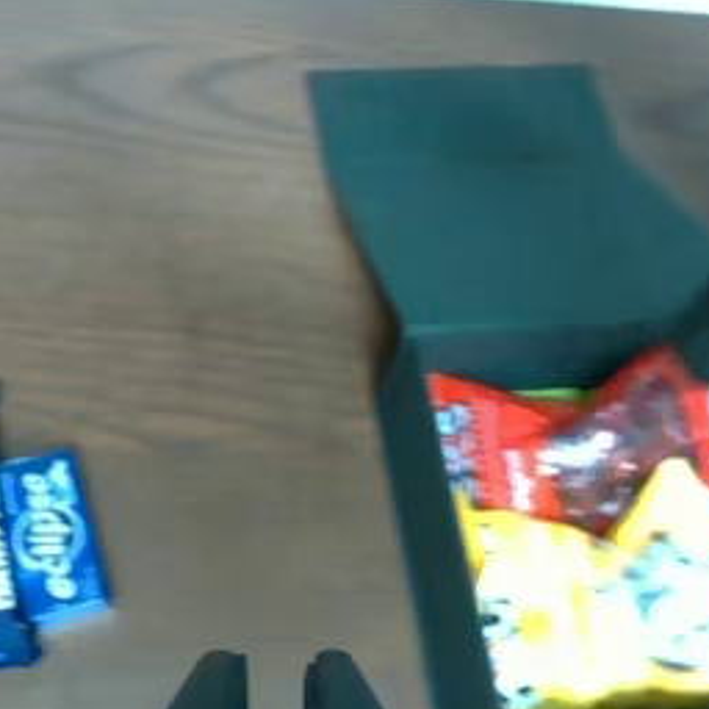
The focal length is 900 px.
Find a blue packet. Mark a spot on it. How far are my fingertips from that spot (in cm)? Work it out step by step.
Where the fingertips would meet: at (260, 698), depth: about 9.5 cm
Blue packet: at (62, 585), depth: about 40.8 cm
Ahead = object depth - fingertip depth = 40.8 - 9.5 = 31.3 cm
Right of the fingertips: about -9.3 cm
Down from the fingertips: about 6.0 cm
Total distance = sqrt(ahead^2 + right^2 + down^2) = sqrt(31.3^2 + (-9.3)^2 + 6.0^2) = 33.2 cm
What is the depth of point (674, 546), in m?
0.40
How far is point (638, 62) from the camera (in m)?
0.63
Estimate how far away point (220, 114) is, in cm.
56.8
